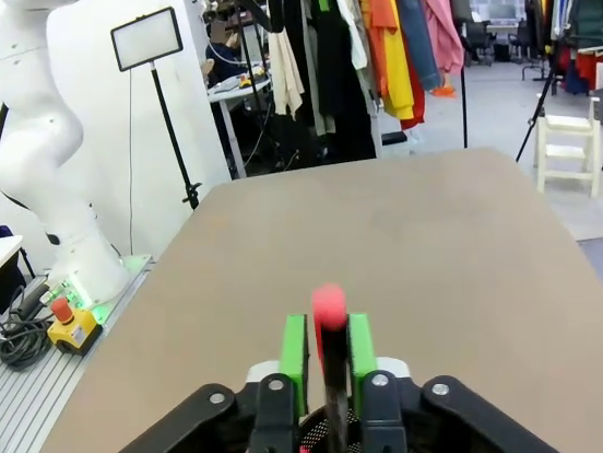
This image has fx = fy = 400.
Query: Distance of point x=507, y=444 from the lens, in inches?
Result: approximately 2.9 inches
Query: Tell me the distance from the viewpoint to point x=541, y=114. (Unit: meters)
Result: approximately 2.111 meters
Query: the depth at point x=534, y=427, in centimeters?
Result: approximately 24.3 centimeters
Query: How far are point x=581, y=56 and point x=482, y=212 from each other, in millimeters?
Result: approximately 4482 millimeters
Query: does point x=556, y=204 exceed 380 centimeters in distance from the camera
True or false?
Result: false
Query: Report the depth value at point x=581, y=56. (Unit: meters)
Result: approximately 3.370 meters
